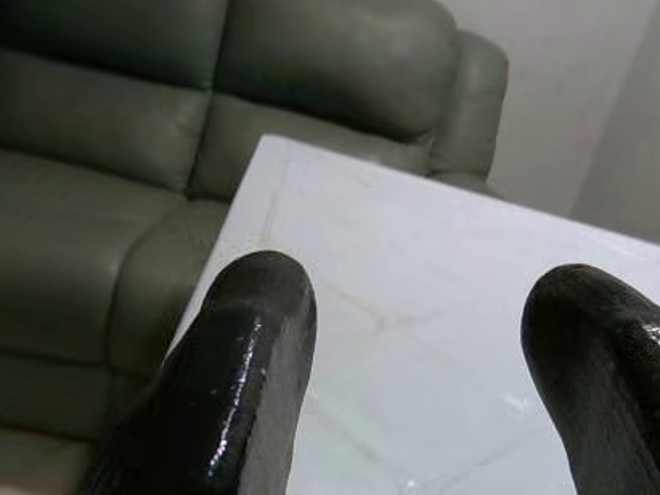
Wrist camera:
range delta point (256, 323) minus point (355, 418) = -10.3 in
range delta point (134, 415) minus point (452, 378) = -13.0 in
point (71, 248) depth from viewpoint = 38.2 in
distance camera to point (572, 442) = 3.4 in
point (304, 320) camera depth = 3.8 in
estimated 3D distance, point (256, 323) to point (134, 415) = 0.7 in
